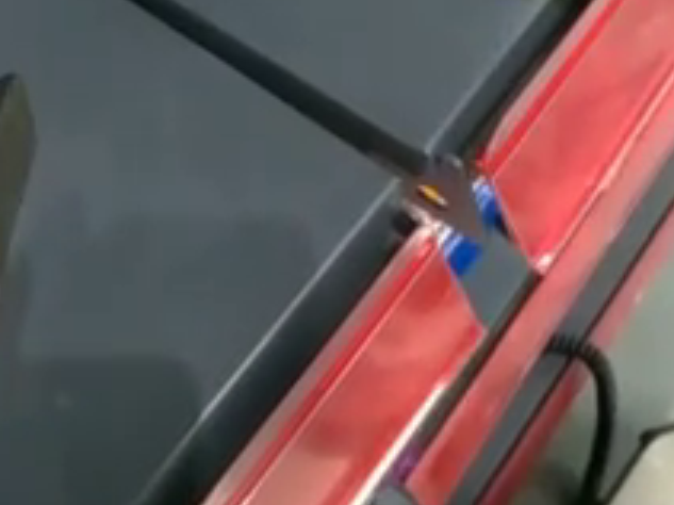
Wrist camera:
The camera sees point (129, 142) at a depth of 9.2 inches.
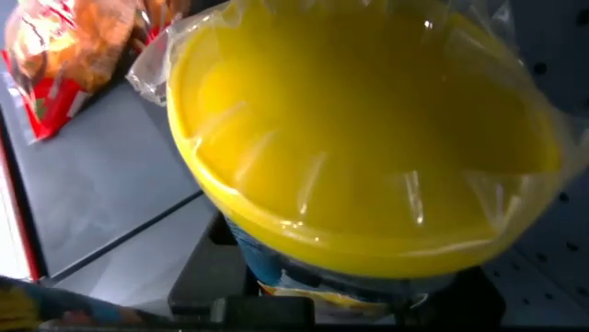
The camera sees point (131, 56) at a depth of 14.0 inches.
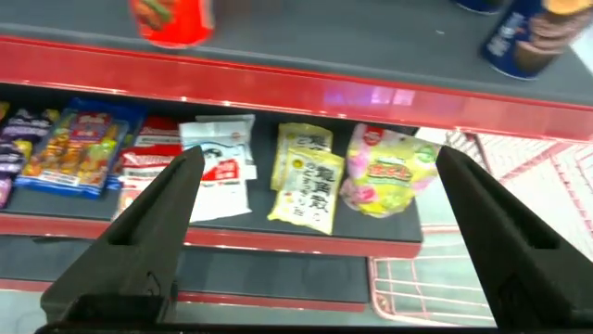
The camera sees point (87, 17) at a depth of 11.1 inches.
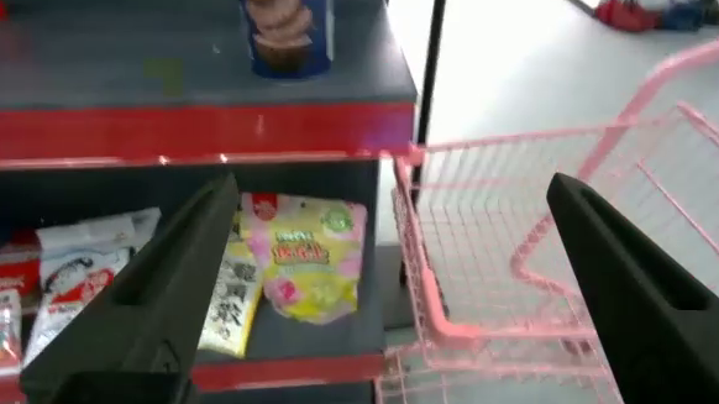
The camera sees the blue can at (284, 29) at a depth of 11.0 inches.
